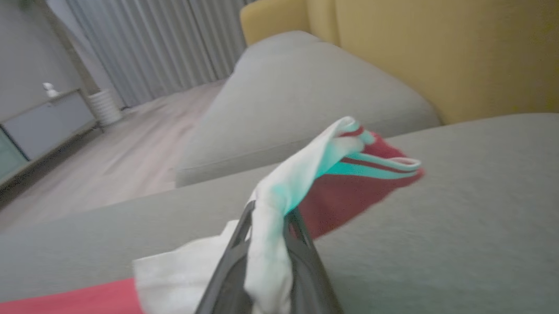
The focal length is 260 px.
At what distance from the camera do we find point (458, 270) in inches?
6.32

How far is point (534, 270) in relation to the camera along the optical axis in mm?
150

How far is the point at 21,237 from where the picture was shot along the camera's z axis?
371 mm

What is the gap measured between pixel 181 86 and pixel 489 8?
11.977 ft

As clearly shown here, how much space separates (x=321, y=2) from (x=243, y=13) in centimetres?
118.5

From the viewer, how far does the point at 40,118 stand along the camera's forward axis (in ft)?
6.62

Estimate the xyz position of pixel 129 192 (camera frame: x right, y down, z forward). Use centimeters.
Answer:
(-77.6, 18.1, 128.6)

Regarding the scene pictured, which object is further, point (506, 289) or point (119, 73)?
point (119, 73)

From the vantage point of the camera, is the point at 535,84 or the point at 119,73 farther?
the point at 119,73

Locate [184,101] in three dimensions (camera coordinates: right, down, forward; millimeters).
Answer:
(-1066, -618, 2932)

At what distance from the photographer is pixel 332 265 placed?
0.18 m

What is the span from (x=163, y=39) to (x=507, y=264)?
384.7cm

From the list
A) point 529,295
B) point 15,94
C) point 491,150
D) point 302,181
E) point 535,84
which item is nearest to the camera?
point 302,181

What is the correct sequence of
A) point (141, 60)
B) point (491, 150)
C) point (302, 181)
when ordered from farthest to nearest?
point (141, 60)
point (491, 150)
point (302, 181)

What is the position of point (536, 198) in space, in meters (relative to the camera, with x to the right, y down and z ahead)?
(0.199, 0.032, 0.199)

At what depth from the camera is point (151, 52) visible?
3.37 meters

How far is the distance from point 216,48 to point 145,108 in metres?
1.17

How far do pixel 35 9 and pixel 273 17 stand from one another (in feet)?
8.02

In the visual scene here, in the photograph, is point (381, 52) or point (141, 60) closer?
point (381, 52)

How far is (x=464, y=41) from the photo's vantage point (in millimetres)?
444

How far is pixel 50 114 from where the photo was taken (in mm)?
2121

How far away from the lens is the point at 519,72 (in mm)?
405

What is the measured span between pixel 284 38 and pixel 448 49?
167.8 cm
